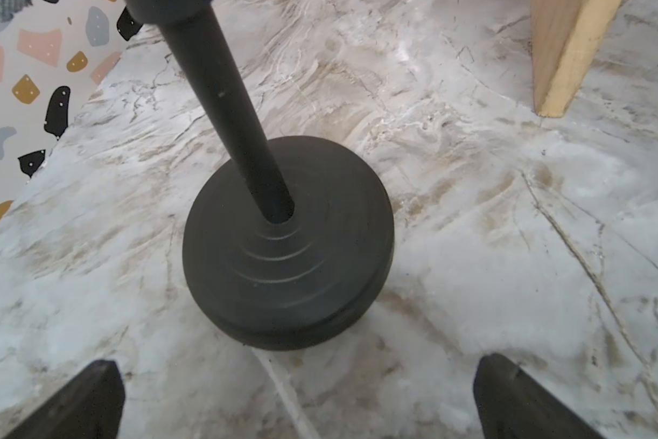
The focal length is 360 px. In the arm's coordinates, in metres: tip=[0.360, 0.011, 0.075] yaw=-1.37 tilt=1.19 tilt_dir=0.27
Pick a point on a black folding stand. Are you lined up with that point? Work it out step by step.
Black folding stand: pixel (290, 218)
Spot straight below the gripper: (328, 421)
Offset right in the image ~ -0.013 m
Offset up in the image ~ 0.076 m
Image right, in the arm's axes = (cos(yaw), sin(yaw)) = (cos(-1.37), sin(-1.37)) = (0.199, -0.980)
Image up, in the arm's axes = (-sin(yaw), cos(yaw)) = (0.980, 0.199)
Move = offset right * image right + offset up * image up = -0.013 * (0.199, -0.980) + 0.076 * (0.980, 0.199) = (0.072, 0.028) m
Target = tip + move = (0.360, 0.011) + (0.072, 0.028) = (0.432, 0.039) m
Distance to move = sqrt(0.072**2 + 0.028**2) = 0.077 m
Lined up (within 0.02 m)? 0.077 >= 0.02, so no
